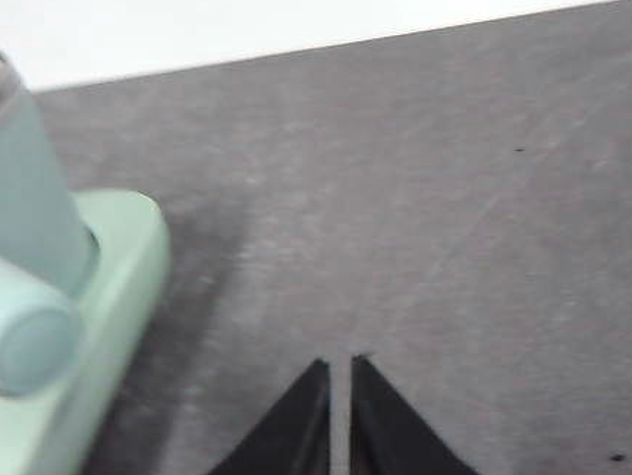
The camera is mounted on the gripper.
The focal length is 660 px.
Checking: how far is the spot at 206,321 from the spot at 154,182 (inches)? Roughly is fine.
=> The spot at 206,321 and the spot at 154,182 are 7 in apart.
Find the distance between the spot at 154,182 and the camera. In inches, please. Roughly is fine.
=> The camera sees the spot at 154,182 at a depth of 20 in.
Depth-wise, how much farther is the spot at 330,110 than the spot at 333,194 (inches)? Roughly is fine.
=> The distance from the camera to the spot at 330,110 exceeds that to the spot at 333,194 by 5 in.
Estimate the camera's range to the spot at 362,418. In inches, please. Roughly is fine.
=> The depth at the spot at 362,418 is 4 in.
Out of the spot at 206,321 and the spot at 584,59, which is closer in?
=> Of the spot at 206,321 and the spot at 584,59, the shallower in depth is the spot at 206,321.
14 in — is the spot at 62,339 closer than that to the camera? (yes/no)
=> Yes.
